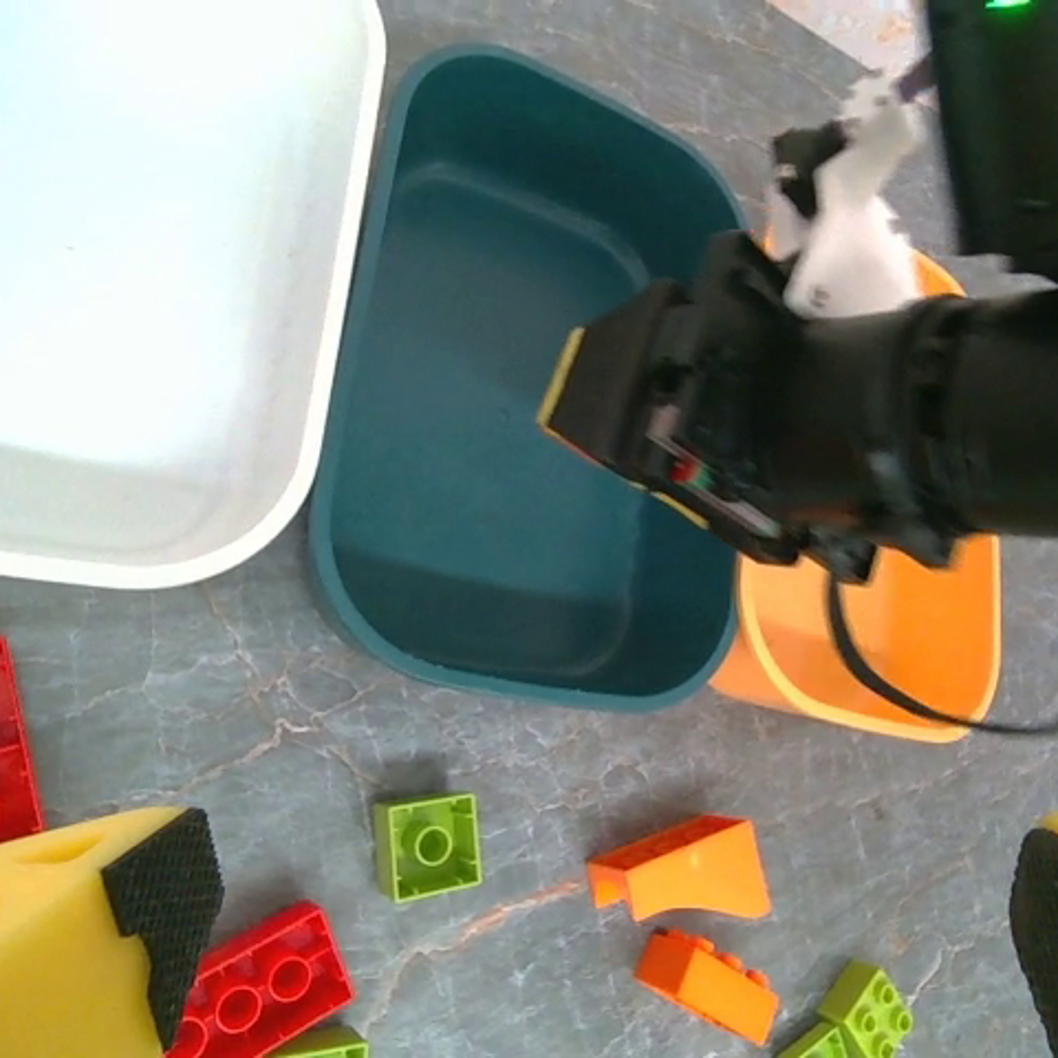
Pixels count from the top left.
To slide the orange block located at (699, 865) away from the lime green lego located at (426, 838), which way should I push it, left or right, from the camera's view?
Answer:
right
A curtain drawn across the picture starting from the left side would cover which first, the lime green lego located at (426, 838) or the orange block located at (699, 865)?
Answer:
the lime green lego
